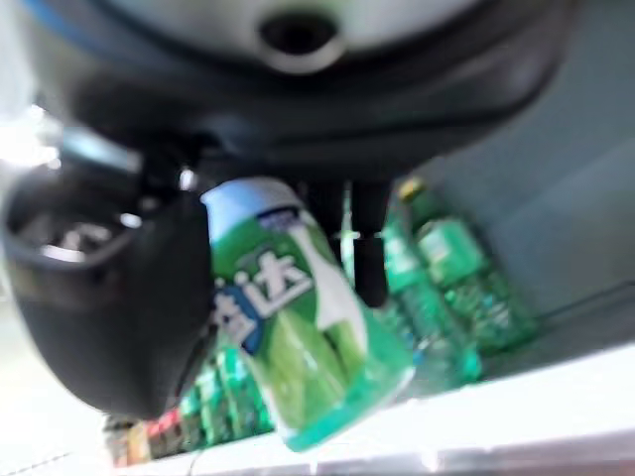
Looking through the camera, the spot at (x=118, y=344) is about 59 mm away.
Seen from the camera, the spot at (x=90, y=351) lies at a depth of 59 mm.
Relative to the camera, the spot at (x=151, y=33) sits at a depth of 41 mm.
